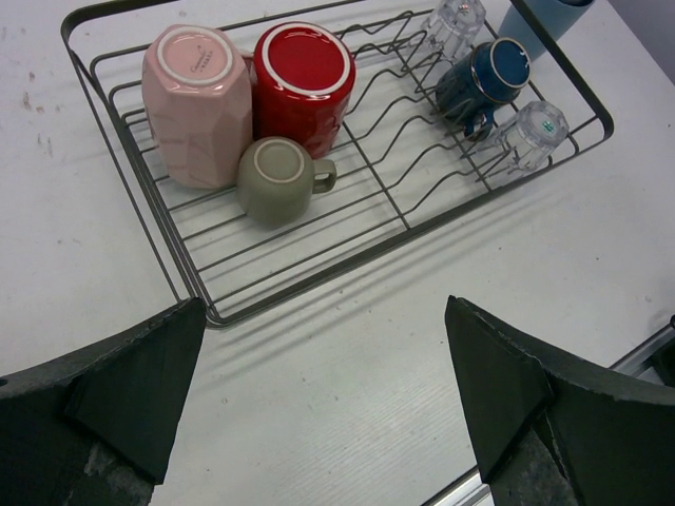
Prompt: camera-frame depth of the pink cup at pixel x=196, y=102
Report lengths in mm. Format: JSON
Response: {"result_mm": 266}

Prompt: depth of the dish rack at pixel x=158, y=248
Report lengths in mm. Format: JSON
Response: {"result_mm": 356}

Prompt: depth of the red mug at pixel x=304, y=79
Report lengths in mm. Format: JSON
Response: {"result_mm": 317}

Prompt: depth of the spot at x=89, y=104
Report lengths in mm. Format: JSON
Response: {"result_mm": 385}

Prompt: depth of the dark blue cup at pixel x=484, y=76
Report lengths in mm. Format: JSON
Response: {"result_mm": 387}

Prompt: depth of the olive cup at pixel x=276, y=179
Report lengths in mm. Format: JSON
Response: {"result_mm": 319}

